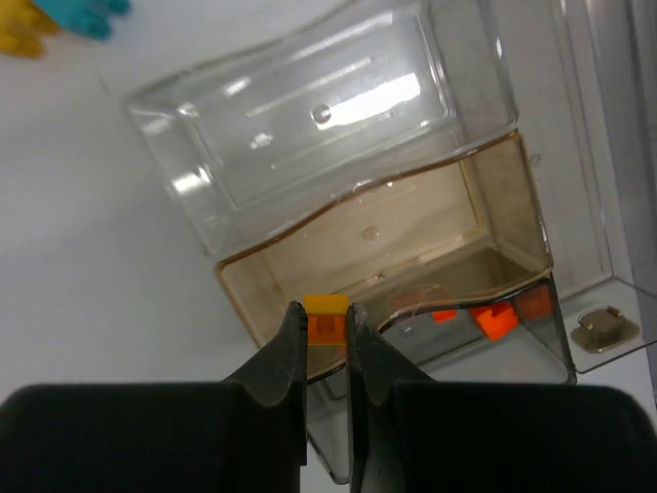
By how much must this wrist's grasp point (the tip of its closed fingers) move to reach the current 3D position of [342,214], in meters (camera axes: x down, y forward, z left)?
(-0.045, 0.107, -0.008)

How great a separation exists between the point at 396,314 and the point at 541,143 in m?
0.144

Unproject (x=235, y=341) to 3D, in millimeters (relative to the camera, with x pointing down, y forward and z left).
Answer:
(63, 277, 67)

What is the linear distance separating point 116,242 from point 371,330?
19.8 cm

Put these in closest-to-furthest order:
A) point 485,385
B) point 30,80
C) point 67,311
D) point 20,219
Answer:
point 485,385 < point 30,80 < point 20,219 < point 67,311

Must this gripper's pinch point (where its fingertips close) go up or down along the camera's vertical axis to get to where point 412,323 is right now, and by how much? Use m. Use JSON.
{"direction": "down", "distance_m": 0.029}

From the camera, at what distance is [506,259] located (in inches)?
9.93

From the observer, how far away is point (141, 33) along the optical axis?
21.2cm

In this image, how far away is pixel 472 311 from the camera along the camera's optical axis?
28.2 centimetres

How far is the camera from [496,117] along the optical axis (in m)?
0.194

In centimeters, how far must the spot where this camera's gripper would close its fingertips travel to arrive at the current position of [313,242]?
11.5

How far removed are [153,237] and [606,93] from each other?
0.296 meters

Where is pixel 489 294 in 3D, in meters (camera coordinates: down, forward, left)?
(0.024, 0.217, -0.084)

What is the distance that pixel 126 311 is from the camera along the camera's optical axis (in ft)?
0.856

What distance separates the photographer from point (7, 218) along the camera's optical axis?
0.766 ft

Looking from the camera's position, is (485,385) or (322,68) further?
(322,68)

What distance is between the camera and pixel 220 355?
27.9 cm

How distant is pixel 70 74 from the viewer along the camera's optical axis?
0.701ft

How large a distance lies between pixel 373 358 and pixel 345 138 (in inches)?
6.93

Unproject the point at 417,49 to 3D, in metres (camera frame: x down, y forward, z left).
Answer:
(-0.114, 0.230, -0.048)

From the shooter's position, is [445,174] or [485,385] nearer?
[485,385]

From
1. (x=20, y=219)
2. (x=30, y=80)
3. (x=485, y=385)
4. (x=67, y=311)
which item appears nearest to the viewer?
(x=485, y=385)

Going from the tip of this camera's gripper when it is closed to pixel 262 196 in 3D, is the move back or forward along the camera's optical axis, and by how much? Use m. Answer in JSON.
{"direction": "forward", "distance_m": 0.098}

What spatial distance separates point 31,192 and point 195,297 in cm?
11.1

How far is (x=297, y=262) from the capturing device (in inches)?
10.37

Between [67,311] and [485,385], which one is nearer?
[485,385]
